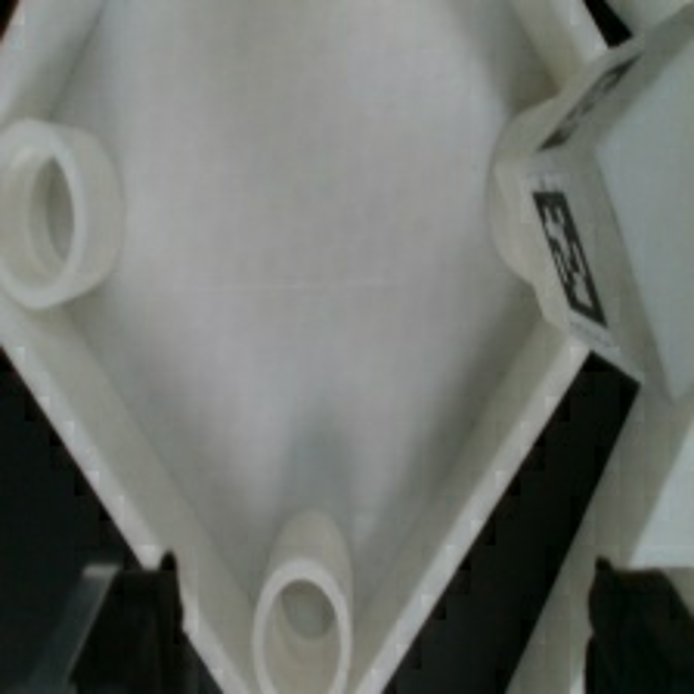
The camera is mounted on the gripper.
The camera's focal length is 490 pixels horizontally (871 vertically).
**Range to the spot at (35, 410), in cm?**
18.8 centimetres.

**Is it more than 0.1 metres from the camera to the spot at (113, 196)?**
Yes.

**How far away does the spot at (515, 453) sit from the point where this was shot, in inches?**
6.2 inches.

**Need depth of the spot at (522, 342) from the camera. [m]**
0.180 metres.

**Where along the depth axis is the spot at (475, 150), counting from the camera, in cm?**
17.4 centimetres.

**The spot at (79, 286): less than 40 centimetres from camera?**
Yes.

